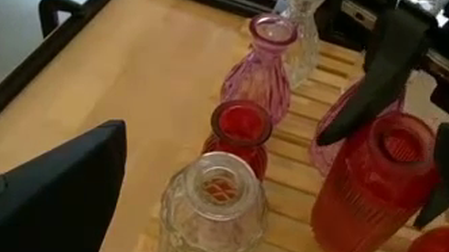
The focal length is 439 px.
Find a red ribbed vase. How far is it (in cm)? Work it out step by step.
Pixel: (371, 180)
Edges: (339, 152), (406, 219)
Size in pixels = √((406 − 339)² + (219 − 152)²) = 95 px
True size ≈ 4.9 cm
Depth = focal length × true size / size in pixels = 439 × 4.9 / 95 = 22.6 cm
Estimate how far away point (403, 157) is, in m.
0.222
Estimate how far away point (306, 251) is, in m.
0.327
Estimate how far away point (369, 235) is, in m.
0.259
